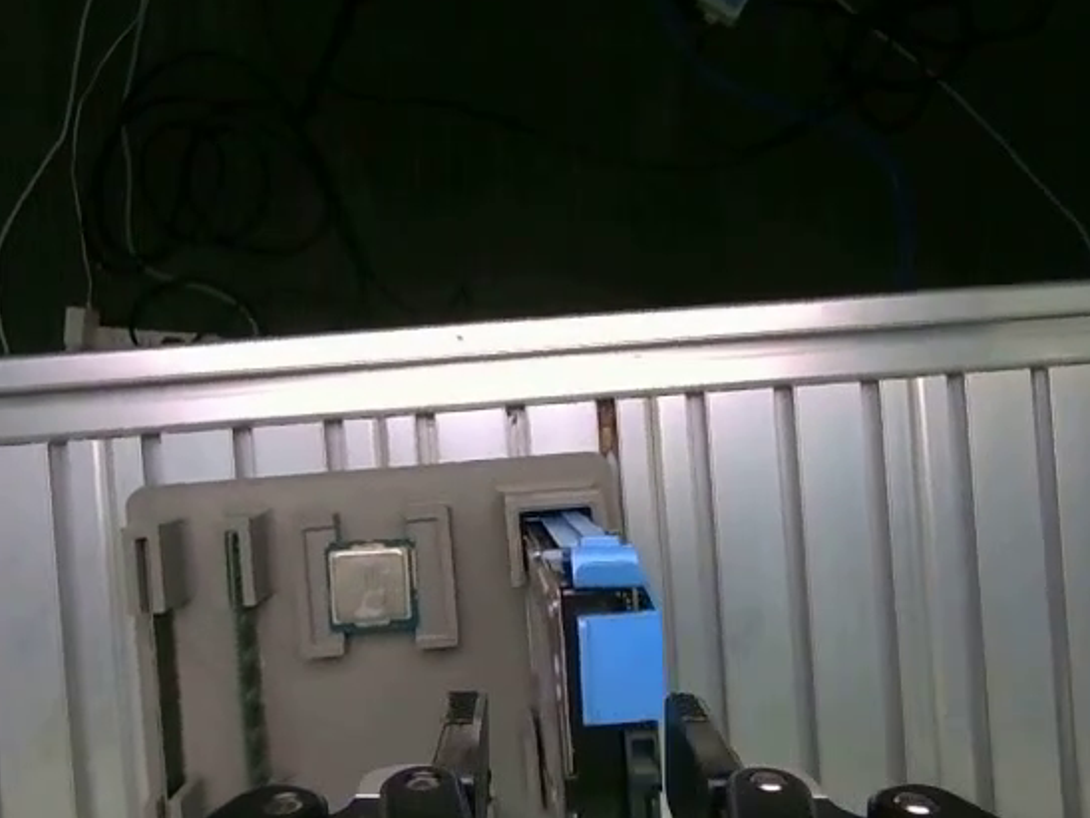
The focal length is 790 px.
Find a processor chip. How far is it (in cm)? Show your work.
Pixel: (370, 584)
Edges: (369, 543), (374, 630)
Span in the image = sqrt((374 - 369)**2 + (630 - 543)**2) = 87 px
Real span ~ 3.6 cm
Depth = focal length * real span / span in the image = 790 * 3.6 / 87 = 32.7 cm
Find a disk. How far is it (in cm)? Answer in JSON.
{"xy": [615, 661], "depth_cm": 18.7}
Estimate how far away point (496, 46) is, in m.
1.169
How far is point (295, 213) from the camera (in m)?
1.167
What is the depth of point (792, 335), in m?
0.352
